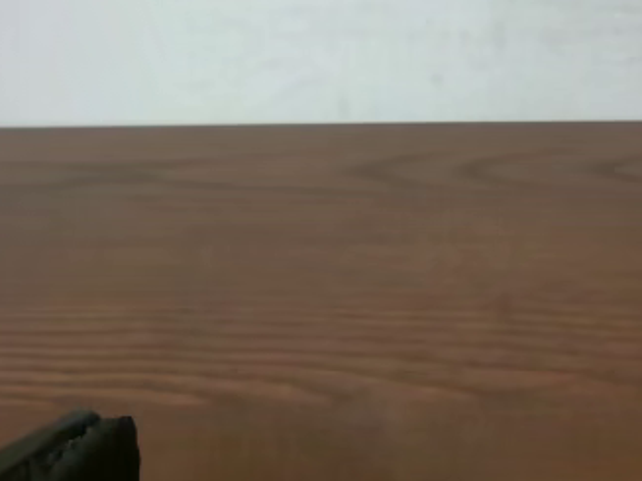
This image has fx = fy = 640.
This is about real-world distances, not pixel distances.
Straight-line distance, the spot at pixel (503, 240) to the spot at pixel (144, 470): 25.9 cm.
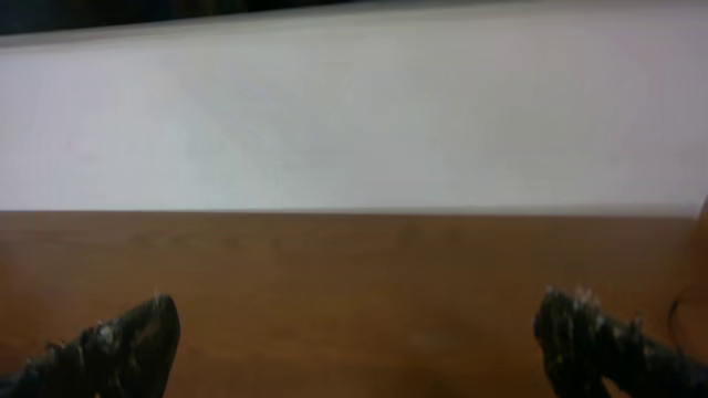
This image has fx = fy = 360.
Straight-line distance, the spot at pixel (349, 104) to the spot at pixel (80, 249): 61.5 cm.
